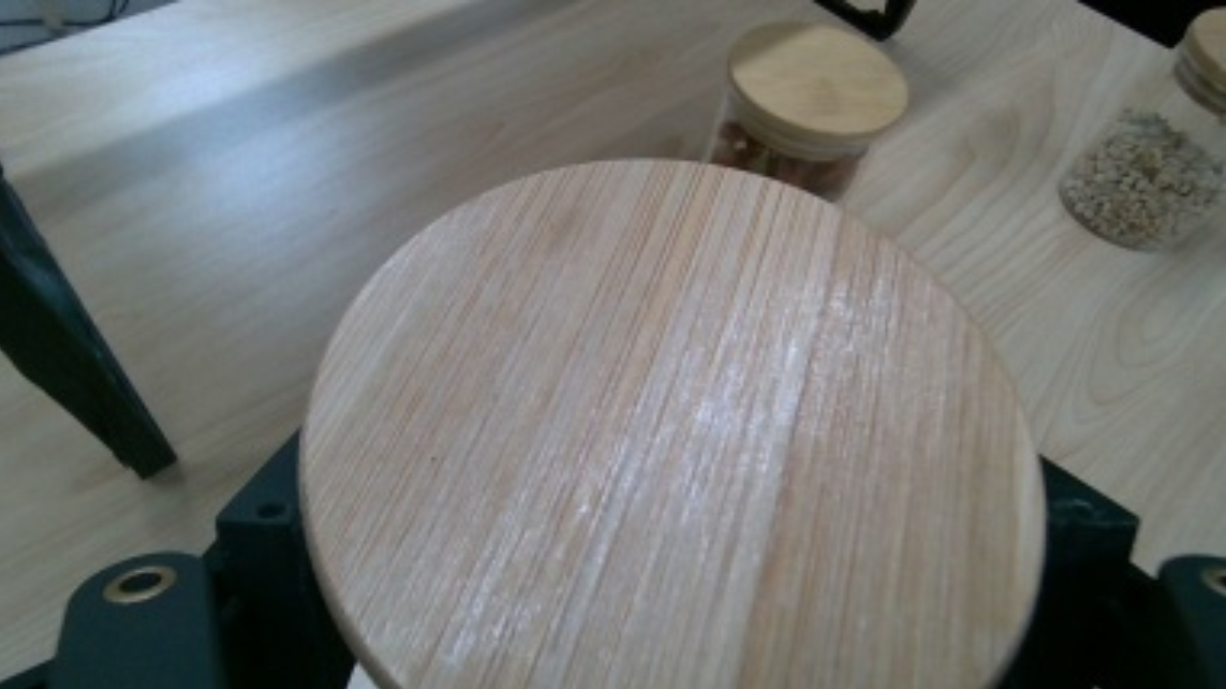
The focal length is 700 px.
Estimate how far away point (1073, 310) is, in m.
0.403
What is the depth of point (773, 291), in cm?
8.5
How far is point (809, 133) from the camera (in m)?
0.311
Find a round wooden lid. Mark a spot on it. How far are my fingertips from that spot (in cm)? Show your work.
Where the fingertips would meet: pixel (629, 433), depth: about 11.4 cm
Round wooden lid: pixel (677, 468), depth: about 7.2 cm
Ahead = object depth - fingertip depth = 7.2 - 11.4 = -4.2 cm
Right of the fingertips: about 0.1 cm
Down from the fingertips: about 0.1 cm
Straight-line distance = sqrt(ahead^2 + right^2 + down^2) = sqrt((-4.2)^2 + 0.1^2 + 0.1^2) = 4.2 cm
